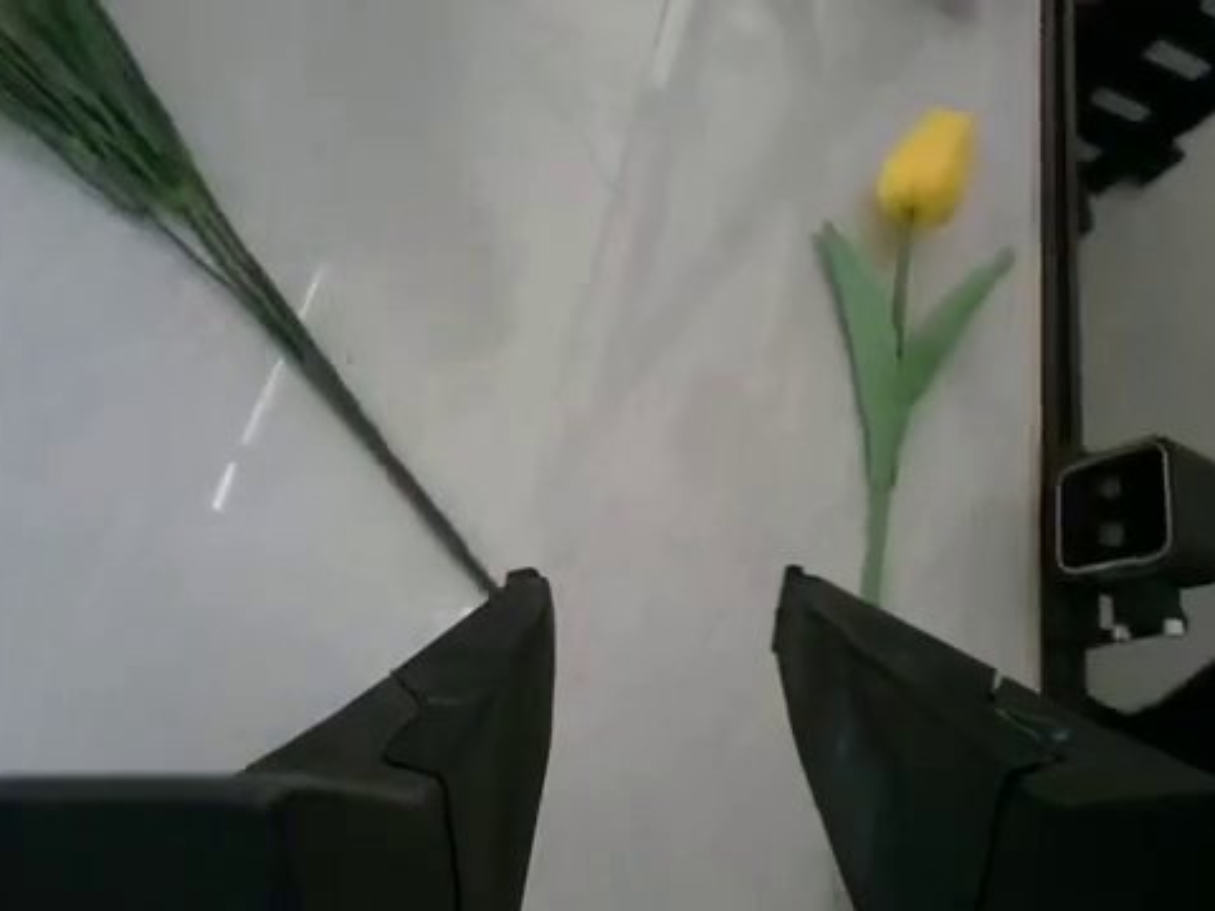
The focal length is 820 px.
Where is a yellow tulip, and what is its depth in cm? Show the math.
Pixel: (925, 178)
Endpoints: (908, 224), (946, 111)
Apparent span = √((946 - 908)² + (224 - 111)²) = 119 px
Physical span ≈ 4.6 cm
Depth = focal length × physical span / apparent span = 820 × 4.6 / 119 = 31.7 cm
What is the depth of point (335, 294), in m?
0.26
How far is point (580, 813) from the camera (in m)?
0.23
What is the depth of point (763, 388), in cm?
29.5
